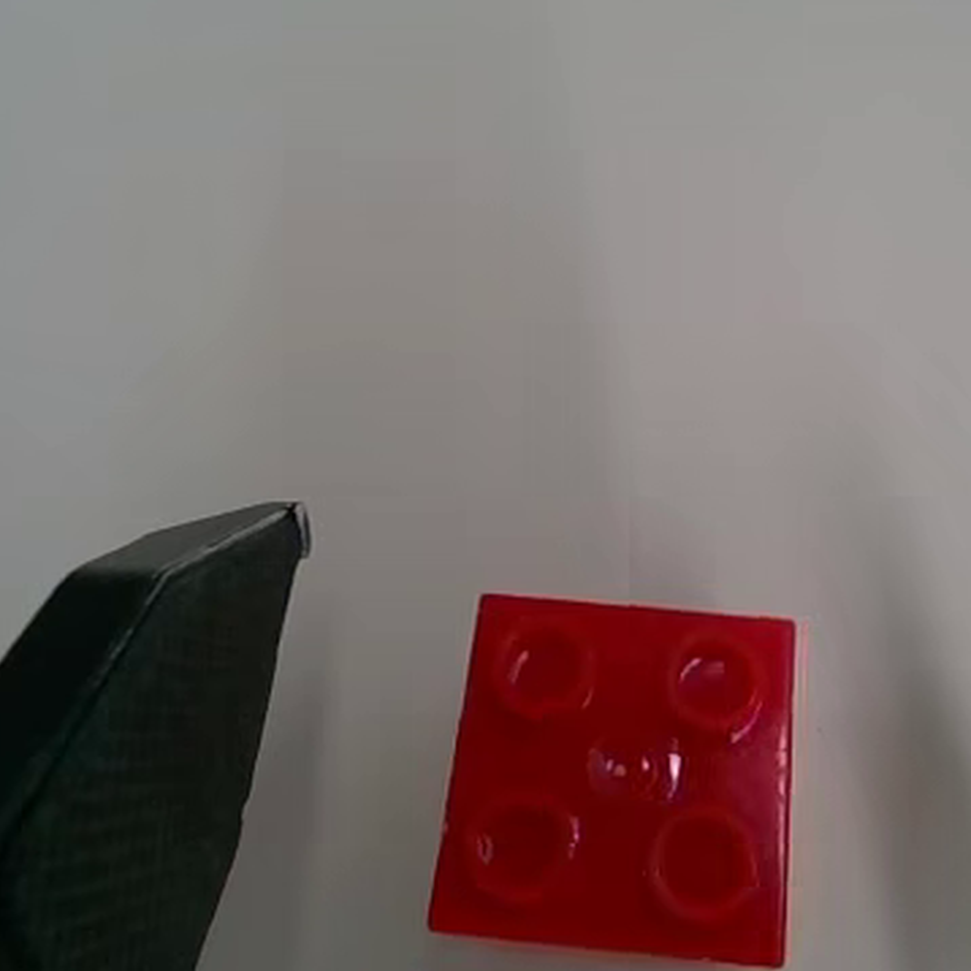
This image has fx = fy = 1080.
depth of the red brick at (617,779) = 93 millimetres
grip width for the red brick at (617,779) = 29 millimetres
